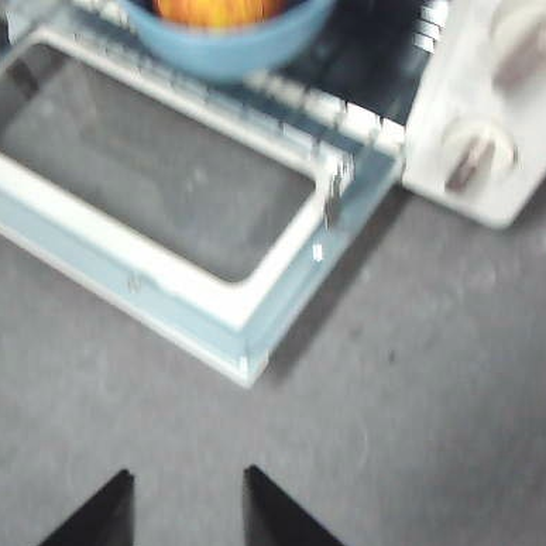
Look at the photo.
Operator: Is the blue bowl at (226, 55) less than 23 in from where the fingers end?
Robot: yes
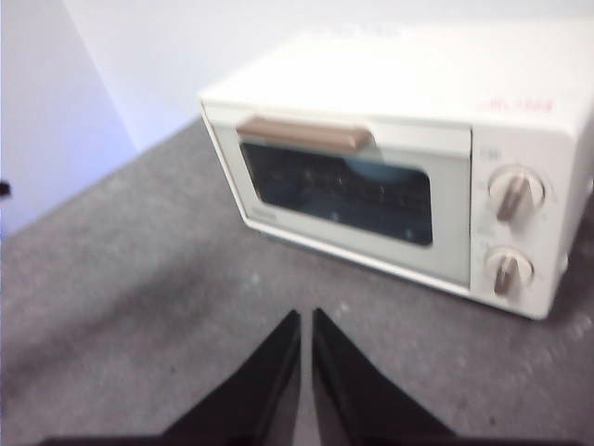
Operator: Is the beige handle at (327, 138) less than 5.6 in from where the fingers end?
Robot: no
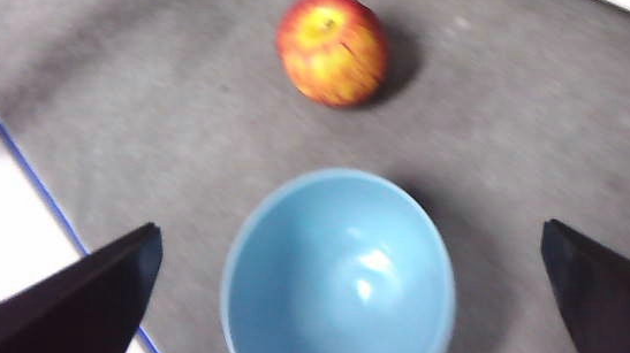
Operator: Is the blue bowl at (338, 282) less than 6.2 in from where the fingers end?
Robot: no
